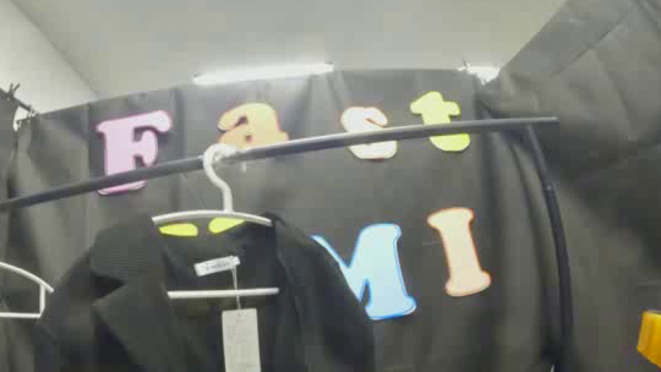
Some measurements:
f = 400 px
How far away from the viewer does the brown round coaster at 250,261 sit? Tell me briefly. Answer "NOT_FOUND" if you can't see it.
NOT_FOUND
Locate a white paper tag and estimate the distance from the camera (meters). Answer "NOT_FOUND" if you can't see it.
240,344, 0.44 meters
